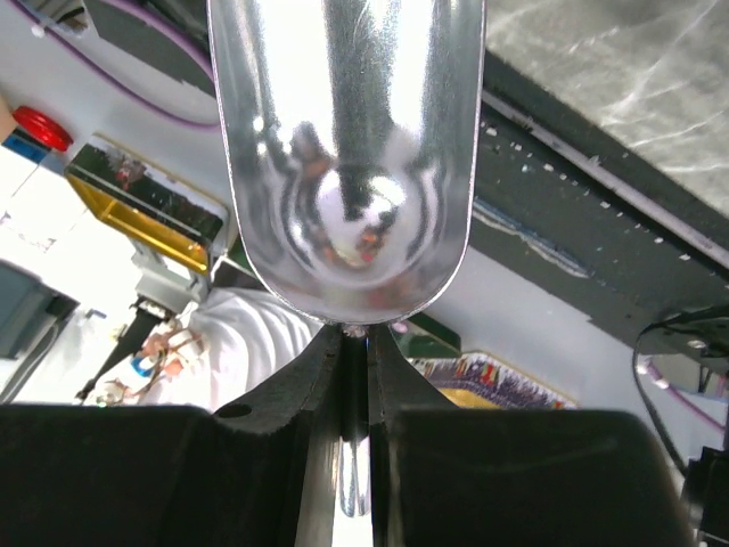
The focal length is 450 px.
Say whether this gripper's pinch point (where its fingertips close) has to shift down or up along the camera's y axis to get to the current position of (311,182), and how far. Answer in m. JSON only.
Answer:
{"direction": "up", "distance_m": 0.040}

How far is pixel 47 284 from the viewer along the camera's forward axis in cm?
192.5

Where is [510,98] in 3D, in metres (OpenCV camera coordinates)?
(0.071, -0.088, 0.228)

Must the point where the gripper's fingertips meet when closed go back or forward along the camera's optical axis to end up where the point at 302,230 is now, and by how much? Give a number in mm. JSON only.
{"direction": "back", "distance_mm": 36}

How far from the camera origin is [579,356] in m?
0.466

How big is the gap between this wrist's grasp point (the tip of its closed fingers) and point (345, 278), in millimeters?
38

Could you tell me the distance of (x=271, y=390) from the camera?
85 mm

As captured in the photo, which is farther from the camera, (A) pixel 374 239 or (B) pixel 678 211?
(B) pixel 678 211

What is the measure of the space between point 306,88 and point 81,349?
2.480 metres

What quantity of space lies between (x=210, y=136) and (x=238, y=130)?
0.304m

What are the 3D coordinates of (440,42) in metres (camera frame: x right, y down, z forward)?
(0.016, -0.053, 0.103)

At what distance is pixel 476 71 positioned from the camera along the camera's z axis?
10.9cm

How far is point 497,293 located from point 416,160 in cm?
32.6

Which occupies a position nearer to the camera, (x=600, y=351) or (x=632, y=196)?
(x=632, y=196)

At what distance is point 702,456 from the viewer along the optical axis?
0.316m

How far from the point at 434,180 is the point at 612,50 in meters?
0.127

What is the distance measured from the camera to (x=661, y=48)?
0.173 metres

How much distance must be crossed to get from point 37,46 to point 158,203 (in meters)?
0.172

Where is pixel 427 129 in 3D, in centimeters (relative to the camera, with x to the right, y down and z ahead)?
(1.3, -3.5, 10.9)

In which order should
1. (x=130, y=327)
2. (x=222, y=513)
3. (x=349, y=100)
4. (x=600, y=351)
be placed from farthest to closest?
(x=130, y=327) → (x=600, y=351) → (x=349, y=100) → (x=222, y=513)

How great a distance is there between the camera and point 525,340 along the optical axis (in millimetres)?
492

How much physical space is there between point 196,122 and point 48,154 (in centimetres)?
33.4

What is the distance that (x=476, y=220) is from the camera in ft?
1.050

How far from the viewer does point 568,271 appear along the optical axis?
0.326 metres

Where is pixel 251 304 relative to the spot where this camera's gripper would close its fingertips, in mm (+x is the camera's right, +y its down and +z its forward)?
(-258, 54, 821)

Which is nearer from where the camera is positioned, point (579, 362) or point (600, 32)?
point (600, 32)

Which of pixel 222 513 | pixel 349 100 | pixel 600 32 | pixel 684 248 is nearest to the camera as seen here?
pixel 222 513
